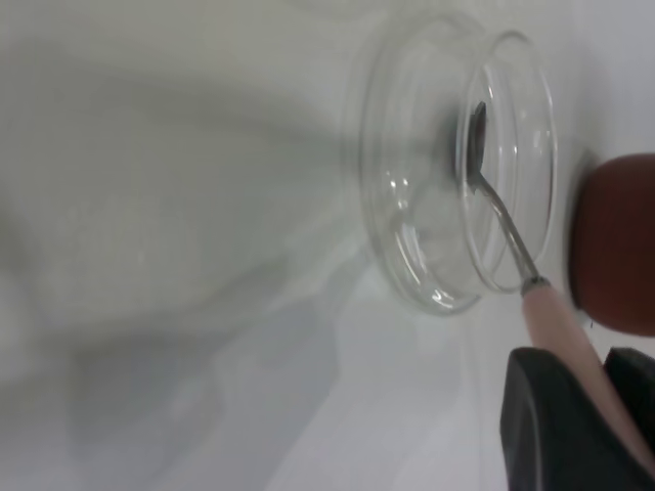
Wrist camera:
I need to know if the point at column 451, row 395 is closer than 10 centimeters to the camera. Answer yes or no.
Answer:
No
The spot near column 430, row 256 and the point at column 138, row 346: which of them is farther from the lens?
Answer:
The spot near column 430, row 256
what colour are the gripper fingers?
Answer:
the gripper fingers are black.
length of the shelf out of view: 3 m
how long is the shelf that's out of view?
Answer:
the shelf is 3 m long.
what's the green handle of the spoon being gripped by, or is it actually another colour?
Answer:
pink
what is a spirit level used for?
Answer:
it's used to check whether a surface is perfectly horizontal or vertical.
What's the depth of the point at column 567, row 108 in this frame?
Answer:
Around 30.3 centimeters
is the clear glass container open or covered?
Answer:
open
